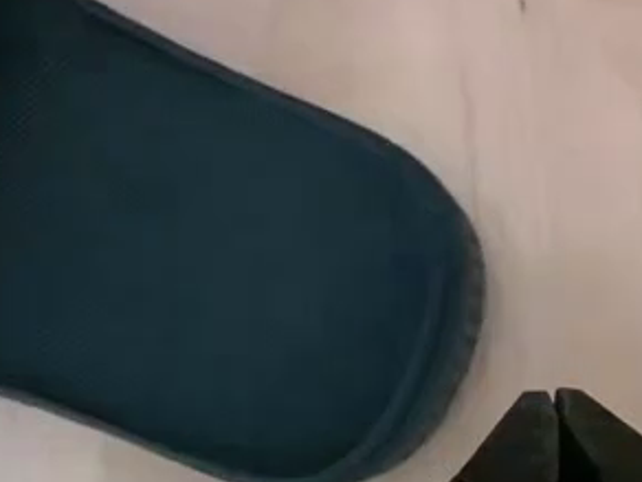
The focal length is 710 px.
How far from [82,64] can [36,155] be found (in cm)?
2.1

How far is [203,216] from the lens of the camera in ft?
0.49

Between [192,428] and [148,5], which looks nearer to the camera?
[192,428]

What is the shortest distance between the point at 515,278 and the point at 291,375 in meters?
0.06

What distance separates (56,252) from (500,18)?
11.0cm

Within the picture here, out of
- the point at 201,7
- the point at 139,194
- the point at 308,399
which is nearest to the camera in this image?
the point at 308,399

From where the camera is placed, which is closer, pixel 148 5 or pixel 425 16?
pixel 425 16

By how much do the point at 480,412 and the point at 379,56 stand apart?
8.8cm

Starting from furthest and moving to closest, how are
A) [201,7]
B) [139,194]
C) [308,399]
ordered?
[201,7]
[139,194]
[308,399]

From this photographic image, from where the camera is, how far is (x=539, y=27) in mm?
165

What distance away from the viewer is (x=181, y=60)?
16.2 centimetres

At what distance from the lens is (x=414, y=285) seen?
13.2 centimetres

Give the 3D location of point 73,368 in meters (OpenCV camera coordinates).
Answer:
(-0.048, 0.026, 0.153)

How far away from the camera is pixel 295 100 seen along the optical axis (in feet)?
0.50

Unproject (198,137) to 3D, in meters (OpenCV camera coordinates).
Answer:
(-0.024, -0.021, 0.154)

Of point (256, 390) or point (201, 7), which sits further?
point (201, 7)

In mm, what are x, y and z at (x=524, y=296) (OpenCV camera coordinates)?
(45, 12, 154)

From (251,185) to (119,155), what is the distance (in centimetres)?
3.0

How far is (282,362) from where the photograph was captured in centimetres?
13.6

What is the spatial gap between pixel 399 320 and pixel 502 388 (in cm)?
3.7

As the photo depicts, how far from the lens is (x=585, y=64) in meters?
0.16

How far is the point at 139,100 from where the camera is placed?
6.33 inches

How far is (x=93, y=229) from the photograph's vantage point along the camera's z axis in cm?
15.6
